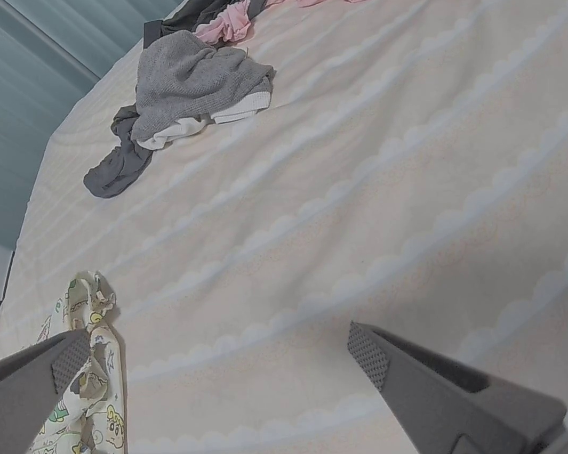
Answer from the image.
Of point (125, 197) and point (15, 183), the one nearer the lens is point (125, 197).
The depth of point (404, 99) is 0.244 m.
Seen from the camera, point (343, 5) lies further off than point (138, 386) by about 0.107 m.
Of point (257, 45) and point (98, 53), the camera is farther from point (98, 53).
